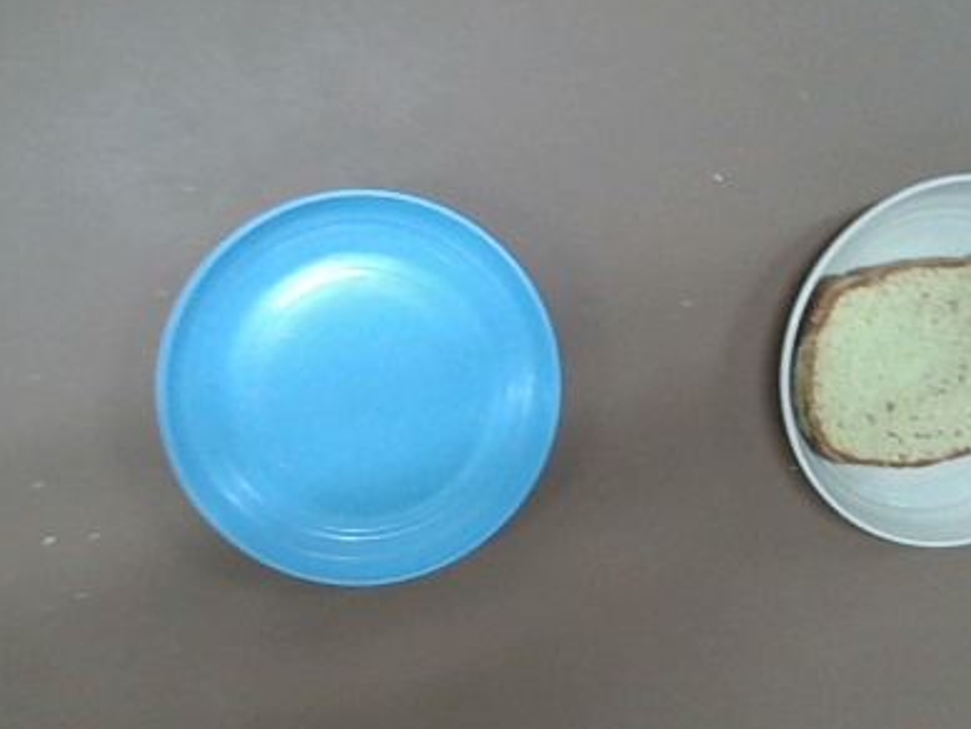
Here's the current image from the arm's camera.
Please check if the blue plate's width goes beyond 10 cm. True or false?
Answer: True
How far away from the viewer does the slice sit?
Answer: 50.7 cm
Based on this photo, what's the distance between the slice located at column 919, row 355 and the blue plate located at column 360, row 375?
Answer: 29.5 cm
